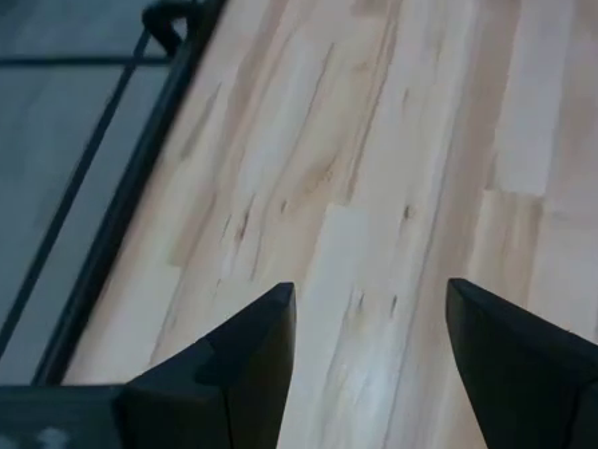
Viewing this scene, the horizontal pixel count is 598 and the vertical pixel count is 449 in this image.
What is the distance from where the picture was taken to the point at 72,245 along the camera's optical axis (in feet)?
5.858

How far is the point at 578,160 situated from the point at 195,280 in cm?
34.4

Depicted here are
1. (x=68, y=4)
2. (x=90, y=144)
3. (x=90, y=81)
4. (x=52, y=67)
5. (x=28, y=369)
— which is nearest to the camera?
(x=28, y=369)

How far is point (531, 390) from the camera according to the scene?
66 millimetres

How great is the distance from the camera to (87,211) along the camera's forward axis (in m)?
1.821

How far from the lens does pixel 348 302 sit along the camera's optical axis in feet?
1.152

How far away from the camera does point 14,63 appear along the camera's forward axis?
255.7cm

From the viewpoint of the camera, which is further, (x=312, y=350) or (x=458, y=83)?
(x=458, y=83)

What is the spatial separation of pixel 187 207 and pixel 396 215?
222 millimetres

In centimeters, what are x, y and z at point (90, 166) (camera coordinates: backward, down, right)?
(-191.9, -24.8, -89.4)

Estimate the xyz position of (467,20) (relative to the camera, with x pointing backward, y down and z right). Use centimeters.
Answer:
(-40.0, -19.3, 16.0)

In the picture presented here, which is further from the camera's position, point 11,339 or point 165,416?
point 11,339

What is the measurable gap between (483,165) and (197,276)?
278 mm

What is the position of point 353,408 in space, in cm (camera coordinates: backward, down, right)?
(-32.0, 13.7, 4.1)

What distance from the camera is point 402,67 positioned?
0.412 meters

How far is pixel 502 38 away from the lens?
0.378 metres

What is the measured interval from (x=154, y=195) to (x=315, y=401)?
0.934 feet

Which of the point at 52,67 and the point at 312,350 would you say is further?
the point at 52,67

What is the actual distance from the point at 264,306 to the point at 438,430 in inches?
10.12

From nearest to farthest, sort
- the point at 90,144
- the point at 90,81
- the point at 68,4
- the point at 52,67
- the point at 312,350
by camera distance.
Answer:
the point at 312,350 → the point at 90,144 → the point at 90,81 → the point at 52,67 → the point at 68,4

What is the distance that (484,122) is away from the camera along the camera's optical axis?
0.356 m

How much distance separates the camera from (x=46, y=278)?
1.781 metres

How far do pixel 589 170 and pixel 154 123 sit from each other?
17.40 inches
